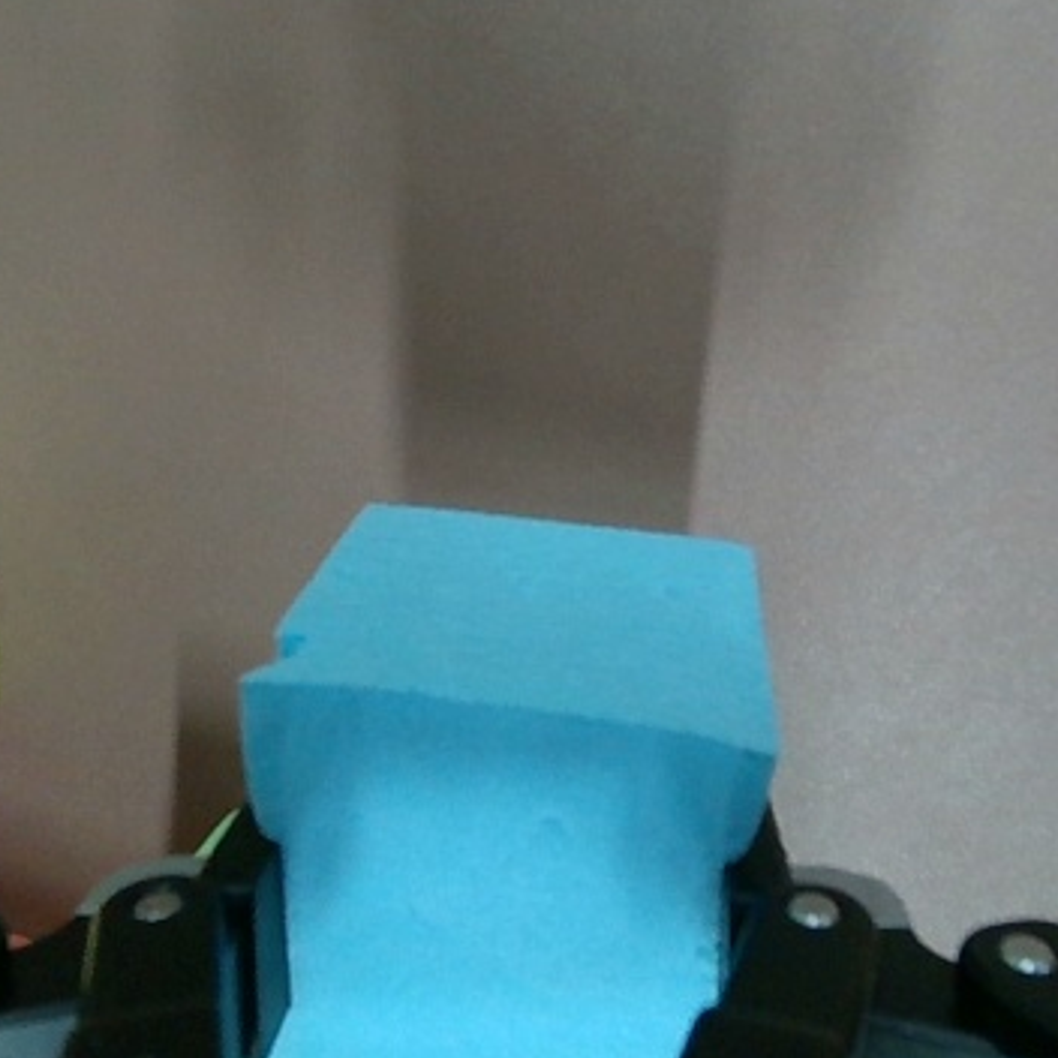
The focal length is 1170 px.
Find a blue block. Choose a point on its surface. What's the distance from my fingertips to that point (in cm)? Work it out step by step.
Where the fingertips would meet: pixel (516, 847), depth ≈ 16.4 cm
Blue block: pixel (509, 722), depth ≈ 12.4 cm
Forward = object depth - fingertip depth = 12.4 - 16.4 = -4.0 cm
Right of the fingertips ≈ 0.2 cm
Down from the fingertips ≈ -2.9 cm
Distance = sqrt(forward^2 + right^2 + down^2) = sqrt((-4.0)^2 + 0.2^2 + (-2.9)^2) = 4.9 cm
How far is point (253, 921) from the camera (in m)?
0.123
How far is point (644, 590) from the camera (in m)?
0.160
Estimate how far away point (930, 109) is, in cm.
22.1
